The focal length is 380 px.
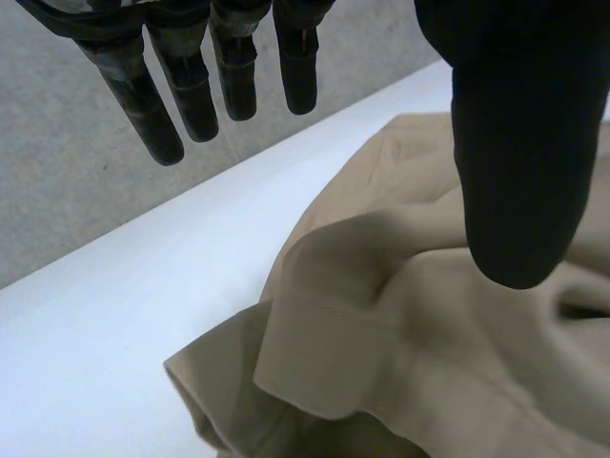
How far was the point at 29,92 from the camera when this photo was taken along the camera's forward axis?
55.1 cm

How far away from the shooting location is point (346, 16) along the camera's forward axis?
724mm

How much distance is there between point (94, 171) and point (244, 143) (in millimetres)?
263

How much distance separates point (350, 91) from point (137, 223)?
49.3 cm

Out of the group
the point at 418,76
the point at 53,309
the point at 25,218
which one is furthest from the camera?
the point at 418,76

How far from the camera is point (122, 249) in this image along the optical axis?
57.0cm

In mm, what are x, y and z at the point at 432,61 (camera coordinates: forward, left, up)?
(843, -286, 387)

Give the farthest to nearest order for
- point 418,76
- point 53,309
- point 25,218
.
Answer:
1. point 418,76
2. point 25,218
3. point 53,309

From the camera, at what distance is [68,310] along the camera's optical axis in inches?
18.37

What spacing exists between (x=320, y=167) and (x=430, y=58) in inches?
19.38

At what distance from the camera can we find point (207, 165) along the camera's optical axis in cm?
70.0

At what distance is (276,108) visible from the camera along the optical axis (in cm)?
72.3

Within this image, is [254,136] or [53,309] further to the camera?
[254,136]

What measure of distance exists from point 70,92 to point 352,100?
0.51 m

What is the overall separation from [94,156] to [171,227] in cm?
19.1

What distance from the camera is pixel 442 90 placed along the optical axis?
0.64 m

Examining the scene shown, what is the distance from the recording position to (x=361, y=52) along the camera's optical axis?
29.96 inches

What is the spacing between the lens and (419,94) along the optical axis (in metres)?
0.67

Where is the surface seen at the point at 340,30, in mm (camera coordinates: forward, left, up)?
(727, -68, 395)

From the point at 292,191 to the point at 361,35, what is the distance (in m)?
0.43

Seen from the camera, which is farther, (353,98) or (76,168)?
(353,98)

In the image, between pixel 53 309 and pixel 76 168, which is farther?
pixel 76 168

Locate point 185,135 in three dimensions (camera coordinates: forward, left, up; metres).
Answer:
(0.664, 0.215, 0.173)
